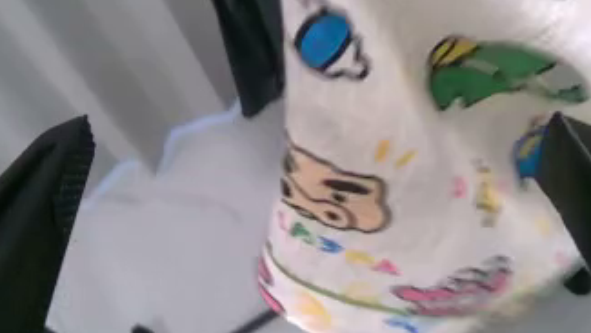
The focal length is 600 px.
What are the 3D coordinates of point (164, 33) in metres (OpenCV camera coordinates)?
(-0.288, -0.292, 1.281)

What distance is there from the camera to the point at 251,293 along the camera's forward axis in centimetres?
118.1

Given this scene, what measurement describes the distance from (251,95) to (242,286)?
0.454 metres

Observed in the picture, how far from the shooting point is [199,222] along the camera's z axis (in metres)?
1.329

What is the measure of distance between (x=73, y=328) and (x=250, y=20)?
80.7cm

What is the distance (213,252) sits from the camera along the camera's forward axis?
4.168 feet

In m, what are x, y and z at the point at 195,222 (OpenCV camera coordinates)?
(-0.226, 0.127, 1.330)

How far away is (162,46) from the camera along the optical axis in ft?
4.294

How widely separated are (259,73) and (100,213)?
2.371 feet

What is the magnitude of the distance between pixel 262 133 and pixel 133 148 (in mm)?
311

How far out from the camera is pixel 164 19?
1.254m

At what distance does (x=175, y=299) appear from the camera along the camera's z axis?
122.1 centimetres

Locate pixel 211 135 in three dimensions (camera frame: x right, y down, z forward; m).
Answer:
(-0.210, -0.078, 1.473)

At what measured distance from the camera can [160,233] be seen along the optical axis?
133.5 centimetres

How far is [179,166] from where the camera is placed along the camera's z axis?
1441 mm

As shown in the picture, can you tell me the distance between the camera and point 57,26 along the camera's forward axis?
1157 millimetres
